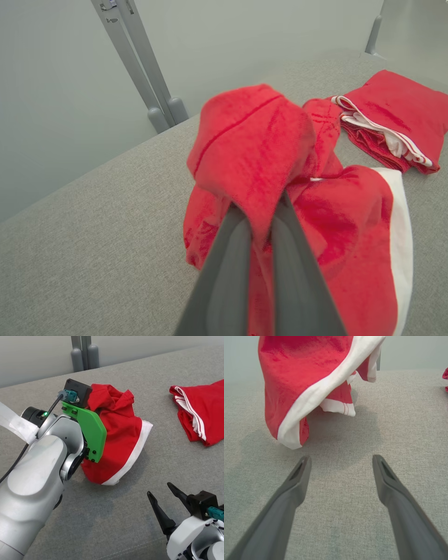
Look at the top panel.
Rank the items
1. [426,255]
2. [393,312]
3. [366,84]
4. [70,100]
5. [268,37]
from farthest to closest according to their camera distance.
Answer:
[268,37], [70,100], [366,84], [426,255], [393,312]

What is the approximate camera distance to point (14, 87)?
47.2 cm

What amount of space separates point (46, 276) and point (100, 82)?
43.2 cm

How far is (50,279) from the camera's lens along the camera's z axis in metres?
0.274

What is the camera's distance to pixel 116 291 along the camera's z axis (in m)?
0.253

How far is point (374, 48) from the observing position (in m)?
1.073

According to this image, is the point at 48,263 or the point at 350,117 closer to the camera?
the point at 48,263

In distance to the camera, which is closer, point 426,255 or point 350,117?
point 426,255

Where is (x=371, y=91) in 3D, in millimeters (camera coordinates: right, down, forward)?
(251, -129, 351)

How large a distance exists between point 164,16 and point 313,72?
37.0cm

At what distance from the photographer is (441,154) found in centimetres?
29.4

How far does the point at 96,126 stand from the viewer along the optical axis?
0.611 m

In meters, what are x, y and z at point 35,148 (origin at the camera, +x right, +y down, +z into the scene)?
(-0.431, -0.045, 0.562)

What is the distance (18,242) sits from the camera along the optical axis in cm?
31.8

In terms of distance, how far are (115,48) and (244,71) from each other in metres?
0.399

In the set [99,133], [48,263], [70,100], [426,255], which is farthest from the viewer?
[99,133]

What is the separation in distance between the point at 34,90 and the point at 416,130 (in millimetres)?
701

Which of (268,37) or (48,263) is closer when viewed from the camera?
(48,263)

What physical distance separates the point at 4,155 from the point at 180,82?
17.21 inches

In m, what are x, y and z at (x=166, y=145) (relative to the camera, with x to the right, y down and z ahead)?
(-0.092, -0.037, 0.385)

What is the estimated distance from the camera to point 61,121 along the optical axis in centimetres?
56.1

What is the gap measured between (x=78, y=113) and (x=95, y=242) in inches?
15.69

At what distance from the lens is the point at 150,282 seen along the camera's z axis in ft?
0.829
